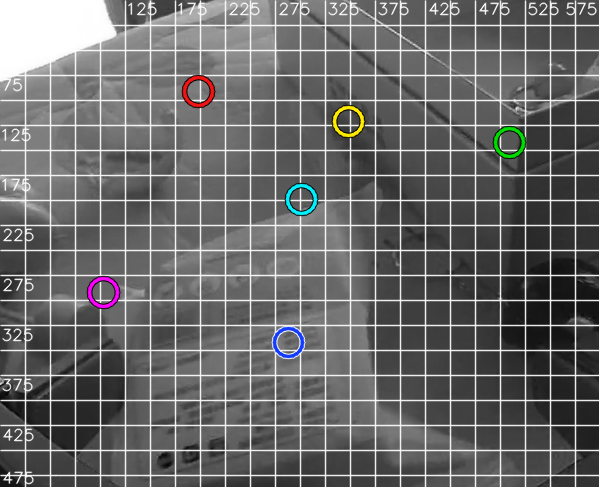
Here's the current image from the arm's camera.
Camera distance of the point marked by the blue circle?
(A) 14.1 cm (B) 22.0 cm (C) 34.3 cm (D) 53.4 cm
A

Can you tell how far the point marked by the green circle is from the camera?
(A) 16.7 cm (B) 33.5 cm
A

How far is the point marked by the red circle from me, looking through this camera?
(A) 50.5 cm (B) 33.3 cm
B

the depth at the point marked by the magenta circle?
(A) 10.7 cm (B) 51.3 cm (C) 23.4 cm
C

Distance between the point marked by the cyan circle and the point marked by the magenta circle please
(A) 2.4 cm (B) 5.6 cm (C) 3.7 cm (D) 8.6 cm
D

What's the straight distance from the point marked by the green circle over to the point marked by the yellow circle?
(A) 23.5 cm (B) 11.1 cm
B

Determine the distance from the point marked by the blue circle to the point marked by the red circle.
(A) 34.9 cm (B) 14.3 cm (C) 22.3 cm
C

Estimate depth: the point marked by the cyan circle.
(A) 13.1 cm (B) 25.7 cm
B

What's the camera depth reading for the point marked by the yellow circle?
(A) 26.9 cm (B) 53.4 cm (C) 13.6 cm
A

